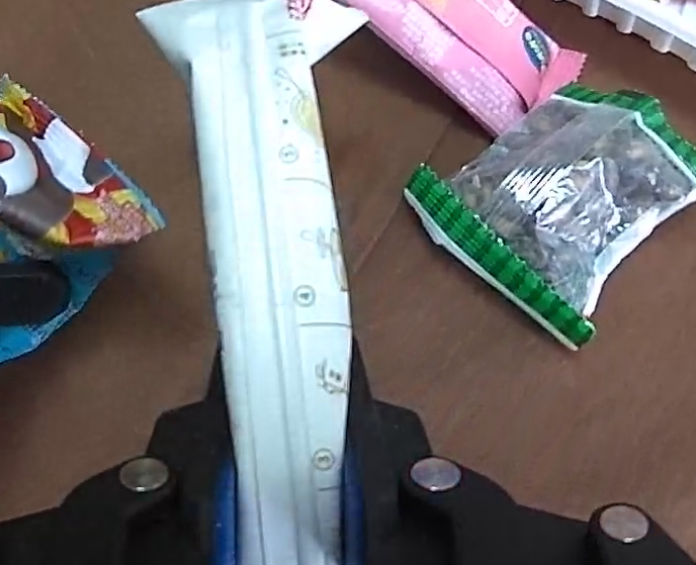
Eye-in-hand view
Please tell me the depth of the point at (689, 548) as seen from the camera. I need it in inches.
5.6 in
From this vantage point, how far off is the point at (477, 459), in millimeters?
160 mm
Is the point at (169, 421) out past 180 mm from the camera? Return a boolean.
false
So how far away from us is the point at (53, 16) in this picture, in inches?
9.6 in
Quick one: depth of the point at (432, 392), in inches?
6.6 in
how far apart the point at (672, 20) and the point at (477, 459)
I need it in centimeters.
15.0 cm
